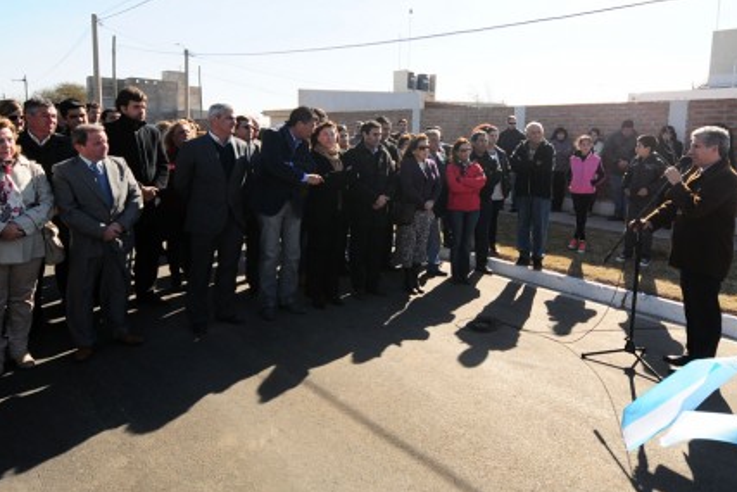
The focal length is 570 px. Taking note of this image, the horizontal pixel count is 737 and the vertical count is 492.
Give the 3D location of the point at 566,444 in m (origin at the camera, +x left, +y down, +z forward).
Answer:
(-1.23, 1.22, 3.53)

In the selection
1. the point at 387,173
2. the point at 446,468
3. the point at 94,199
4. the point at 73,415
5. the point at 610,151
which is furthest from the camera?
the point at 610,151

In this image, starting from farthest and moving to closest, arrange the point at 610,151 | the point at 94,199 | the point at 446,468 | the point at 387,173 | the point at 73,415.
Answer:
the point at 610,151
the point at 387,173
the point at 94,199
the point at 73,415
the point at 446,468

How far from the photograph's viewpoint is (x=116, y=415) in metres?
4.01

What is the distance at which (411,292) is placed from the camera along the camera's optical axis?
6.96 meters

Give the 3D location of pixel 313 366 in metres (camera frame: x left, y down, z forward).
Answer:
(0.43, 0.96, 4.73)

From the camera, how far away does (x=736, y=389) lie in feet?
13.8

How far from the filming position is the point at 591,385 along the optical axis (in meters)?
4.34

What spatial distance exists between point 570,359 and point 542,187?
3.60 m

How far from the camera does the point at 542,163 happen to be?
7803mm

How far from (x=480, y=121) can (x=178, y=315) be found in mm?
11430

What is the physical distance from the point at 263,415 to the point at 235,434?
0.87 feet

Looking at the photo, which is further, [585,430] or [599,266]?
[599,266]

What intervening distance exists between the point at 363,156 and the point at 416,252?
1431mm

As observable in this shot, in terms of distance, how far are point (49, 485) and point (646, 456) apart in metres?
3.33

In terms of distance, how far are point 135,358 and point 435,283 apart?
3.74m

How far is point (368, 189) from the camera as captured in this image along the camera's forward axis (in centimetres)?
653

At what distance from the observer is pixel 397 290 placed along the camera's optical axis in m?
7.07

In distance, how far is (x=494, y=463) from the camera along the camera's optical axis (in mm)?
3348

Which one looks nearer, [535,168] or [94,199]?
[94,199]

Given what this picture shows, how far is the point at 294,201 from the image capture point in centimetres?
589

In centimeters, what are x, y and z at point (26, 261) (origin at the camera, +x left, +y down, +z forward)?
(255, 10, 457)
